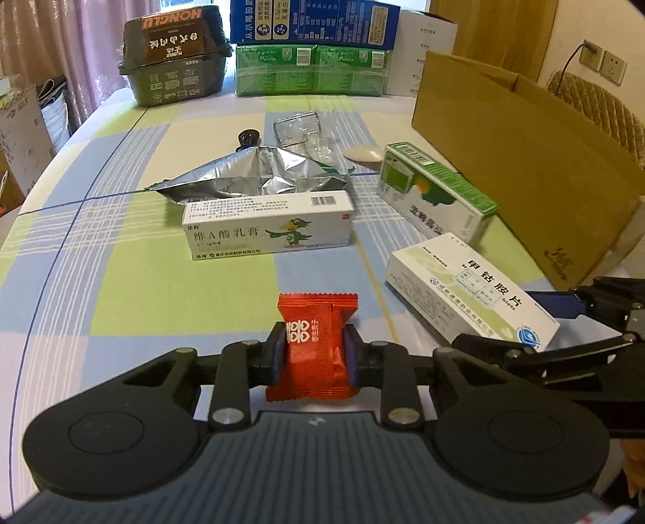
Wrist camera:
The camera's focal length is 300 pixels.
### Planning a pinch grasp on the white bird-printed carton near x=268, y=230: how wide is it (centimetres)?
4.5 centimetres.

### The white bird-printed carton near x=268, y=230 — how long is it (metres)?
0.123 metres.

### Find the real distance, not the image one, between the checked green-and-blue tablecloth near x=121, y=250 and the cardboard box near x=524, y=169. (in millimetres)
385 millimetres.

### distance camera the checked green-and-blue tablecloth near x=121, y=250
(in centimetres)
22.4 centimetres.

